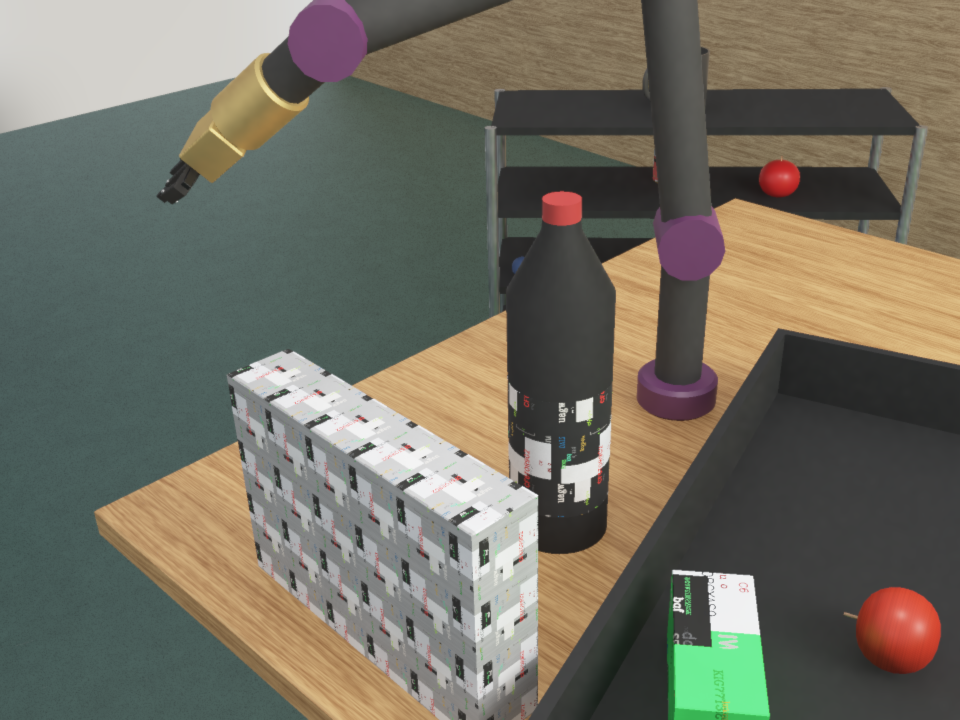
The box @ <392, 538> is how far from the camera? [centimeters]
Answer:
71.8 cm from the camera.
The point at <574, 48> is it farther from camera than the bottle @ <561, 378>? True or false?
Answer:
True
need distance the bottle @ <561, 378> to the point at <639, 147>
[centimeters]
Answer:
Somewhere around 326.0 cm.
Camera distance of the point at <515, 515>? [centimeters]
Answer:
It's about 66.6 cm away.
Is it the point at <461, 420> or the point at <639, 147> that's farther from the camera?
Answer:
The point at <639, 147> is further away.
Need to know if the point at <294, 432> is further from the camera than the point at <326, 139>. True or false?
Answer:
False
